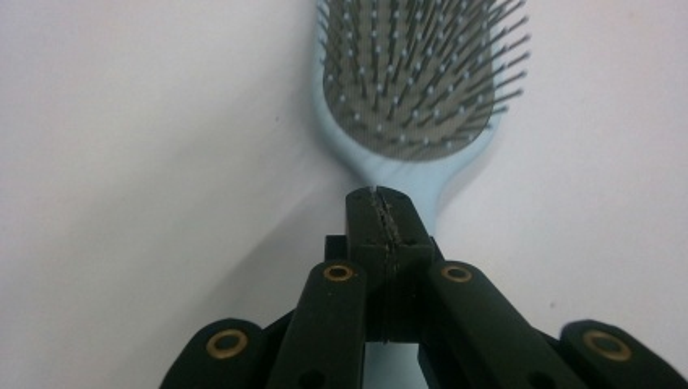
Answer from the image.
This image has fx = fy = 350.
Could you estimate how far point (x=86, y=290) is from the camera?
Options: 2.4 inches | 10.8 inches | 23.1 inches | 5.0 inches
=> 5.0 inches
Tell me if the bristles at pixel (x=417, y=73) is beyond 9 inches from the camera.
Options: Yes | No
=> No
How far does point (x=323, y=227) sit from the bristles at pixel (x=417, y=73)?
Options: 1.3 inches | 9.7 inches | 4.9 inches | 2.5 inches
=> 2.5 inches
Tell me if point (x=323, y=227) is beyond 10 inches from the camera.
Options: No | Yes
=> No
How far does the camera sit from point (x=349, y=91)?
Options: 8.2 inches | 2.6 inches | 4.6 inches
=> 4.6 inches
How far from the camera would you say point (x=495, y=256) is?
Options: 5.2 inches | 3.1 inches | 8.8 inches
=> 5.2 inches
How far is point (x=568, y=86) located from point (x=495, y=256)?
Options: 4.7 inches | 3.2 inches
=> 3.2 inches
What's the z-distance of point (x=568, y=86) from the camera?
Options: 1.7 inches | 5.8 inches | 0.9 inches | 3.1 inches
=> 5.8 inches
